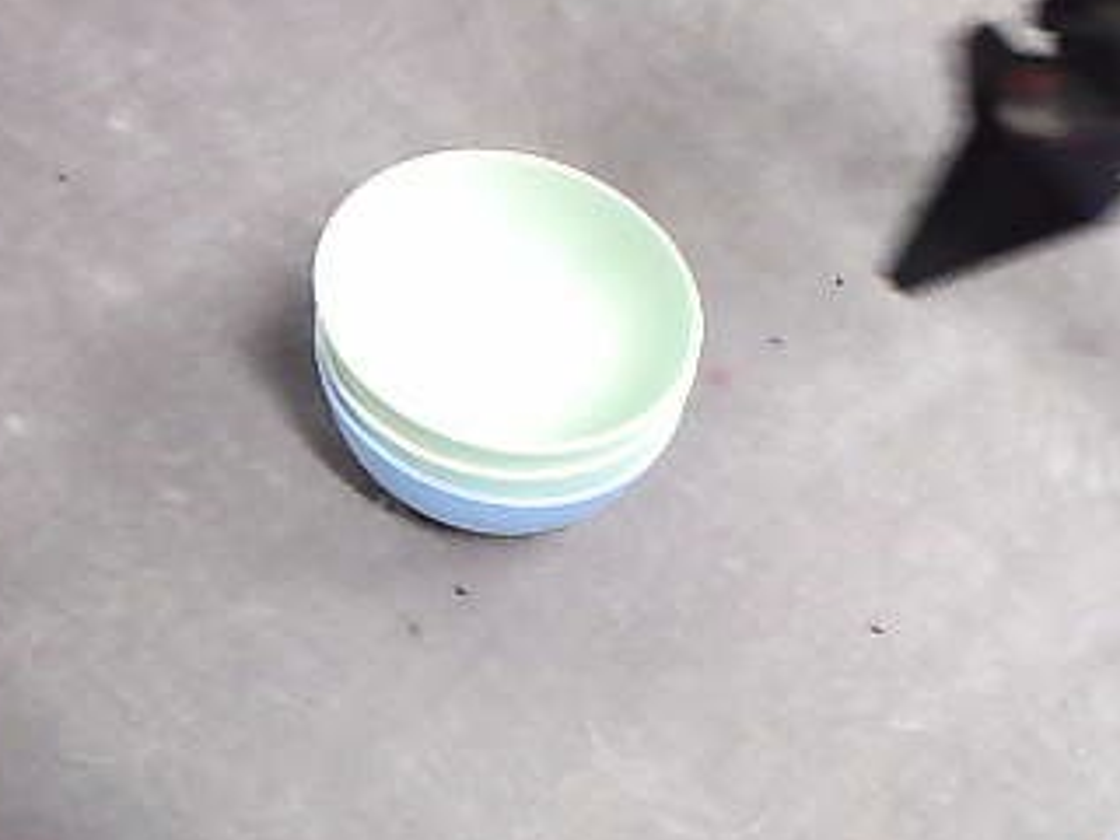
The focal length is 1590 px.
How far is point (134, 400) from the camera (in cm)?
60.4
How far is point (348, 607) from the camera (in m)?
0.582
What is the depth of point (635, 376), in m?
0.622
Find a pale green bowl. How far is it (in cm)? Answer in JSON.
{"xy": [509, 313], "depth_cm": 62.6}
